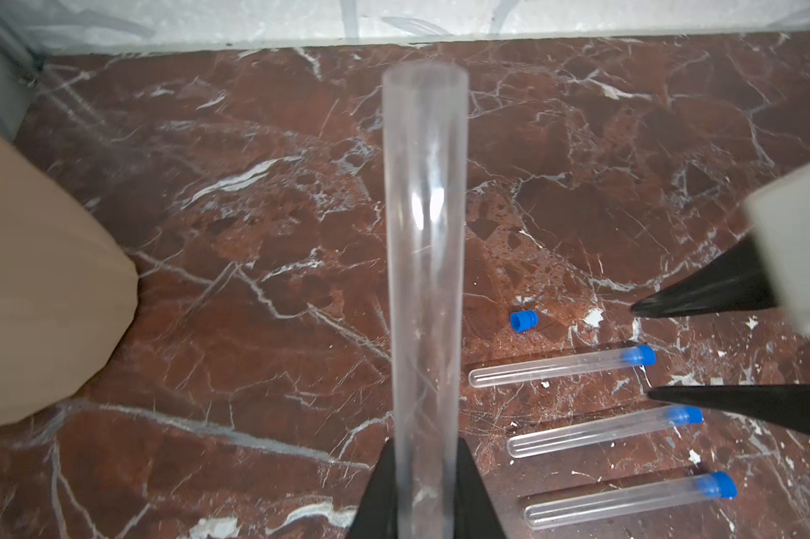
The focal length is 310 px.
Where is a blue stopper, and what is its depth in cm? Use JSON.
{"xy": [524, 319], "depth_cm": 27.2}
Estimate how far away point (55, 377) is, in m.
0.21
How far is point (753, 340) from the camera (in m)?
0.29
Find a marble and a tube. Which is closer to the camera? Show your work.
Marble: at (210, 450), depth ~ 23.2 cm
Tube: at (639, 355), depth ~ 26.6 cm
Compare the depths: 23.2 < 26.6
Closer: marble
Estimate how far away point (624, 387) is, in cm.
27.1
